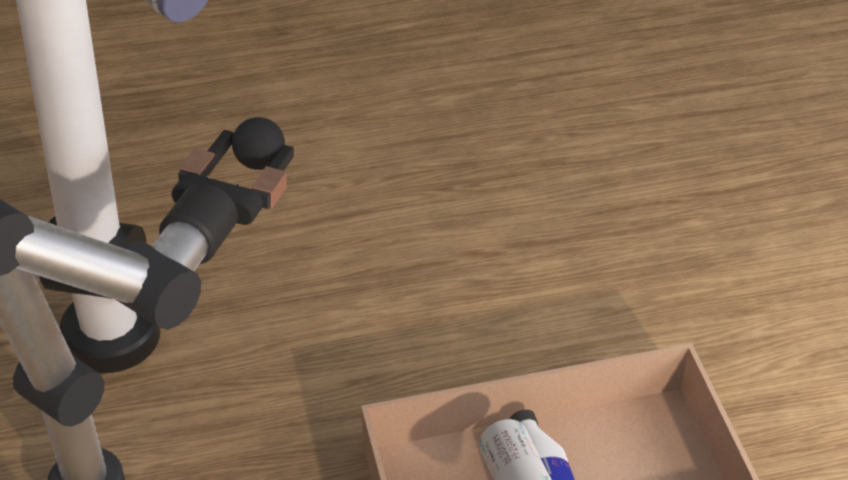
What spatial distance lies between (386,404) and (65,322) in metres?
0.416

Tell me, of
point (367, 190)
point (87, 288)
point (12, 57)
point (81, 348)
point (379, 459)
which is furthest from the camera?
point (12, 57)

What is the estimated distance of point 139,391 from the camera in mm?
1678

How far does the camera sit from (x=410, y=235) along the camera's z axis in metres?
1.860

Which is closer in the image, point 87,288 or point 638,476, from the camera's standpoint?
point 87,288

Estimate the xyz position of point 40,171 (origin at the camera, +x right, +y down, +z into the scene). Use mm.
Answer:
(-517, -92, 1950)

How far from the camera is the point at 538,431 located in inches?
61.80

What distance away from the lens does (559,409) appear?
1647mm

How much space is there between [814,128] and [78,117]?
1.038m

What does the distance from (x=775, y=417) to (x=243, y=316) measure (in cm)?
64.0

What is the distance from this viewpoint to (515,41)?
7.057ft

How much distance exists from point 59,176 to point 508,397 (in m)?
0.543

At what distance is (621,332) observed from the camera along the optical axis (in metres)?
1.740

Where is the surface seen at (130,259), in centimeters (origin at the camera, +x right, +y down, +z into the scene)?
(-26.9, 1.8, 132.4)

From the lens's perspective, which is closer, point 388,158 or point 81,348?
point 81,348

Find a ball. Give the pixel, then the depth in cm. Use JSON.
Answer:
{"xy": [257, 142], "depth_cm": 151.7}

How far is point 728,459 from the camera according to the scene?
1.559 meters

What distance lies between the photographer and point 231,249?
1.843 m
